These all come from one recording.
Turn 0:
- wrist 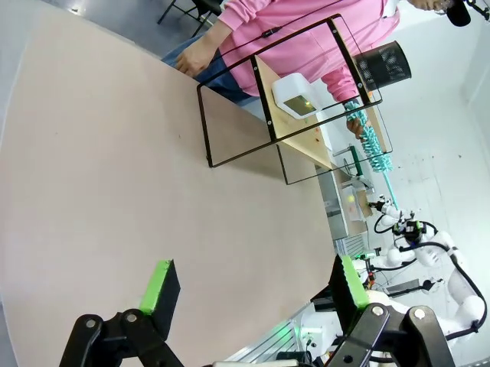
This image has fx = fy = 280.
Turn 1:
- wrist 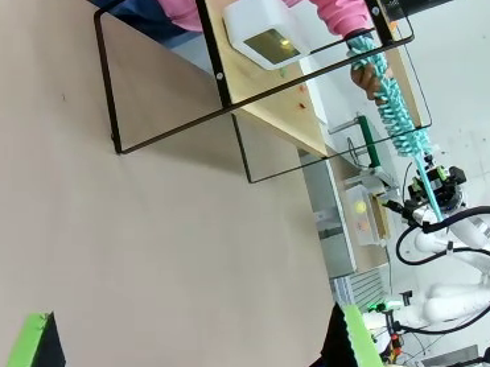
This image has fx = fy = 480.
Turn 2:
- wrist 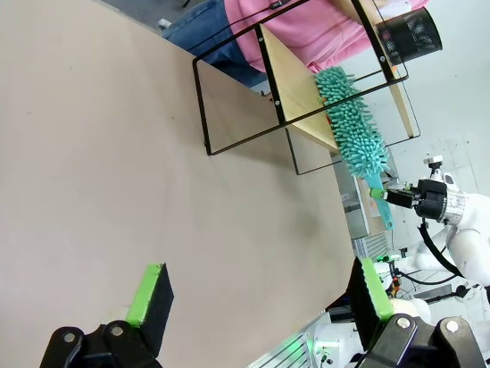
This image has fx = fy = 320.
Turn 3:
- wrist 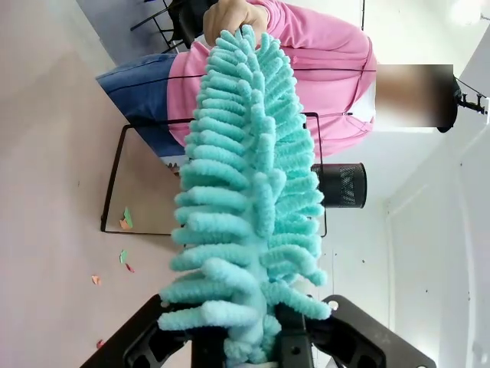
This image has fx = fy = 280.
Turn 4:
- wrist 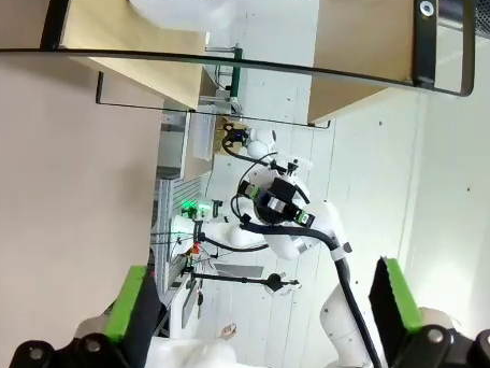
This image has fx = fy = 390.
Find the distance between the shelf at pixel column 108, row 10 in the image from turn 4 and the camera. 19.5 centimetres
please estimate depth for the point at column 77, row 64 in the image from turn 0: 32.2 centimetres
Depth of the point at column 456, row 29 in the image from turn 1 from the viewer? 367.4 centimetres
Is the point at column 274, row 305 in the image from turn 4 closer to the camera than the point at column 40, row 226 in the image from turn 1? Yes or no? No
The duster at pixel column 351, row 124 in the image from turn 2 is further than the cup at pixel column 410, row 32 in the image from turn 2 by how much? 24.7 centimetres
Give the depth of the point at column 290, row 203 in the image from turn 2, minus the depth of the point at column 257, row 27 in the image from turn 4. -311.5 centimetres
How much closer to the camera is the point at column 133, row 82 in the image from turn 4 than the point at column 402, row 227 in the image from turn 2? 348.1 centimetres
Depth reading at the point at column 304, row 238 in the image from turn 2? 81.3 centimetres
